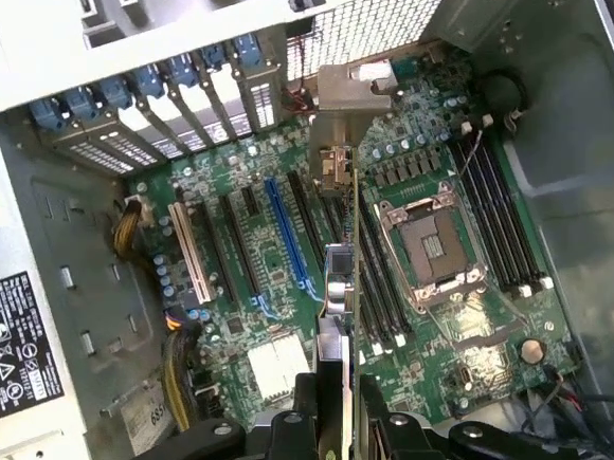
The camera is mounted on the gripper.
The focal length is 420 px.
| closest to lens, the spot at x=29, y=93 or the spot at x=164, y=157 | the spot at x=29, y=93 |
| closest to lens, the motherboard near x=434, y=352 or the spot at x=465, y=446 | the spot at x=465, y=446 |
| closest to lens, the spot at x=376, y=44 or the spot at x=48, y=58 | the spot at x=376, y=44 |
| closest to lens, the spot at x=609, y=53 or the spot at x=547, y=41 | the spot at x=609, y=53 |
